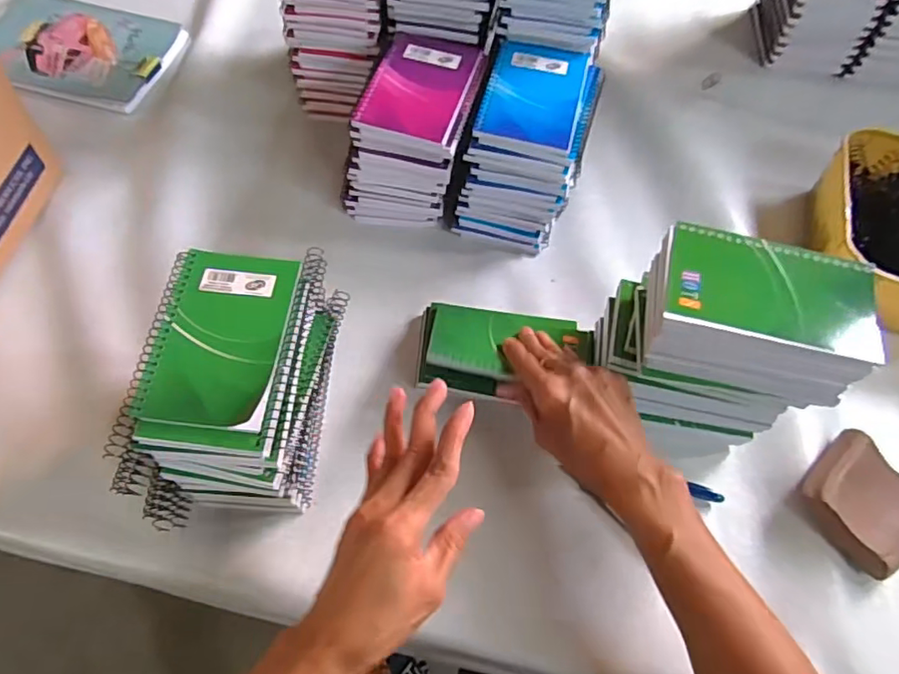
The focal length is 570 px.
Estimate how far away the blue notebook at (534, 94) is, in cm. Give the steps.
Edge pixels: (547, 48), (517, 153)
Real size ≈ 9.5 cm
Size in the image = √((547 − 517)² + (153 − 48)²) = 109 px
Distance from the camera = focal length × real size ÷ size in the image = 570 × 9.5 ÷ 109 = 49.7 cm
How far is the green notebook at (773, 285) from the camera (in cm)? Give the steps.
Edge pixels: (667, 266), (877, 316)
Real size ≈ 14.1 cm
Size in the image = √((877 − 667)² + (316 − 266)²) = 216 px
Distance from the camera = focal length × real size ÷ size in the image = 570 × 14.1 ÷ 216 = 37.2 cm
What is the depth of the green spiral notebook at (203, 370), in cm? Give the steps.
Edge pixels: (237, 255), (190, 456)
Real size ≈ 13.4 cm
Size in the image = √((237 − 190)² + (456 − 255)²) = 206 px
Distance from the camera = focal length × real size ÷ size in the image = 570 × 13.4 ÷ 206 = 37.1 cm
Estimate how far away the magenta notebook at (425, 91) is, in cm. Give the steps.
Edge pixels: (434, 42), (396, 153)
Real size ≈ 10.3 cm
Size in the image = √((434 − 396)² + (153 − 42)²) = 117 px
Distance from the camera = focal length × real size ÷ size in the image = 570 × 10.3 ÷ 117 = 50.2 cm
